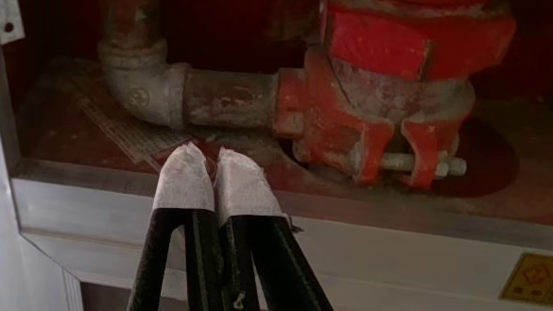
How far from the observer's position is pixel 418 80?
31.2 cm

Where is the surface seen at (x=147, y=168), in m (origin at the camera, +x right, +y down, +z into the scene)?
(-0.072, 0.007, 0.338)

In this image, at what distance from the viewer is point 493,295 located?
334 millimetres

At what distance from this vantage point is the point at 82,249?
33.5 centimetres

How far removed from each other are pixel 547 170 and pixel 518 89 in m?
0.09

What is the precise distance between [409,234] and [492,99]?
17.5cm

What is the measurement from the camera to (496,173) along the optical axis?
1.214 ft

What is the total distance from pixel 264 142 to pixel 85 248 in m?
0.12

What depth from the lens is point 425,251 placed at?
1.050 feet

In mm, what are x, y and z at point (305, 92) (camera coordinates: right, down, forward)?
(14, -35, 352)

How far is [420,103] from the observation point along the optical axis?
0.33 meters

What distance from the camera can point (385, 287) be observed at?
335 mm

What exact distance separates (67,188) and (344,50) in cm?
15.8

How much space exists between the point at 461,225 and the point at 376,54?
0.309ft

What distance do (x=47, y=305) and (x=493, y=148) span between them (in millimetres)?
290

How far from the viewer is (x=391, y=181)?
35.2 centimetres

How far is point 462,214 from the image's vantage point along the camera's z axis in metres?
0.33

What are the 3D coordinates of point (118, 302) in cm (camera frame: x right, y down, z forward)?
(-9.7, 9.1, 36.4)
